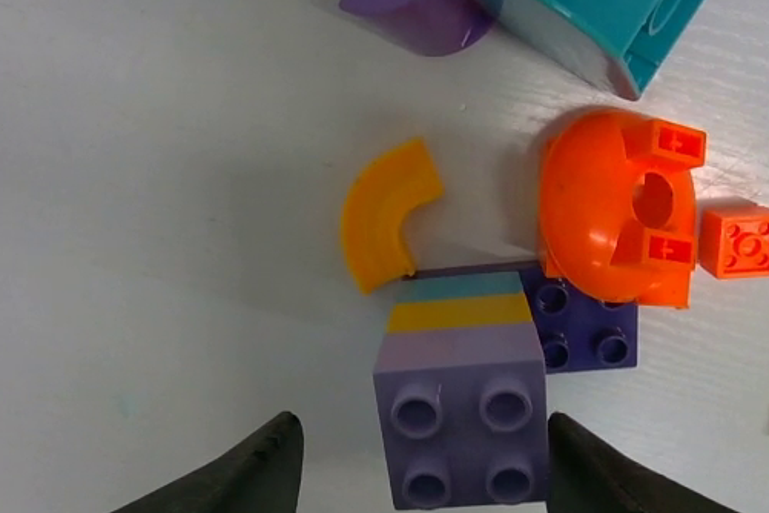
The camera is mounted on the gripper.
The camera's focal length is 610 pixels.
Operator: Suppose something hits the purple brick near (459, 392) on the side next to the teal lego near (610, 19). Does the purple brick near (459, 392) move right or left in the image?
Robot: Left
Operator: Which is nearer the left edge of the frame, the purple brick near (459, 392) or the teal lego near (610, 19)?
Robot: The purple brick
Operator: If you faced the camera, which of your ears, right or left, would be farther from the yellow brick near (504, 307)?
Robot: Right
